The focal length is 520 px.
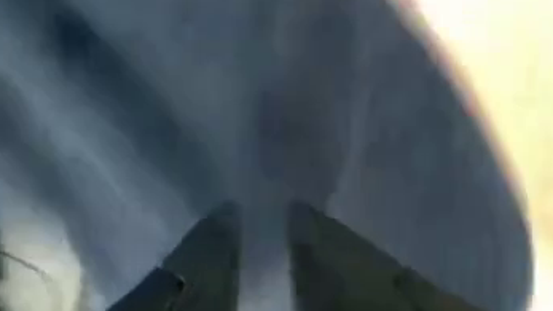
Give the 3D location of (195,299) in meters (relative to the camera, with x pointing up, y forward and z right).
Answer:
(-0.018, 0.065, -0.010)

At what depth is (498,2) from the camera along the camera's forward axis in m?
0.437

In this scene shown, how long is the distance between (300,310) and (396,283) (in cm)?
2.8

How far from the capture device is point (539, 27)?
0.418 metres

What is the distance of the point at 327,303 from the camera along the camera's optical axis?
0.265 ft

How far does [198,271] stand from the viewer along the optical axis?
2.87 inches

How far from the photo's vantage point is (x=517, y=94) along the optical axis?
1.383 ft

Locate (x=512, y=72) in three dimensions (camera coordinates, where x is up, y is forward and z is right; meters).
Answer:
(0.066, 0.425, 0.183)

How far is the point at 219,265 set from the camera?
7.5 cm

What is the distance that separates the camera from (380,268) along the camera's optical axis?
0.077 metres

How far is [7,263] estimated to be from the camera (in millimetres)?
2341

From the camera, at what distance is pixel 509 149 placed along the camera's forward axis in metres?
0.421

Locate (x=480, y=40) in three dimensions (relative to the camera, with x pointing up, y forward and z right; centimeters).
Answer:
(9.4, 44.0, 16.5)
